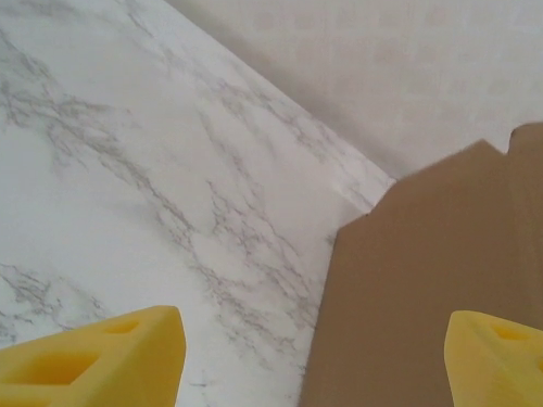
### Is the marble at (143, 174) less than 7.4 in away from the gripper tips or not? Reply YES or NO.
NO.

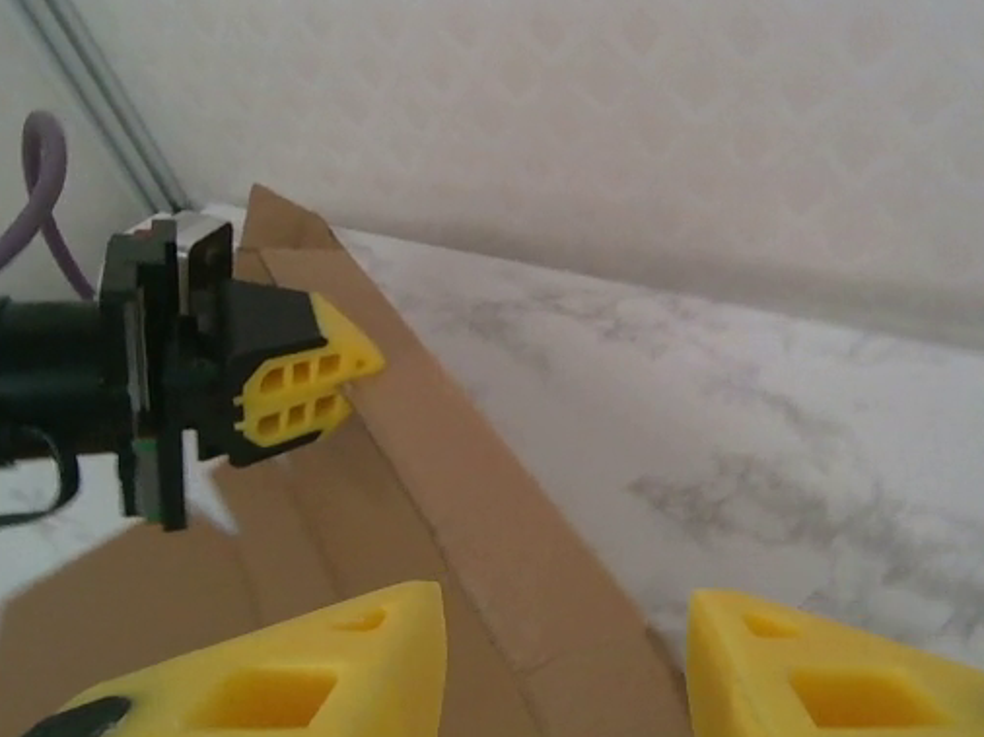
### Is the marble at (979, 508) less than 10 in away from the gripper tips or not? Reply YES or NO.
NO.

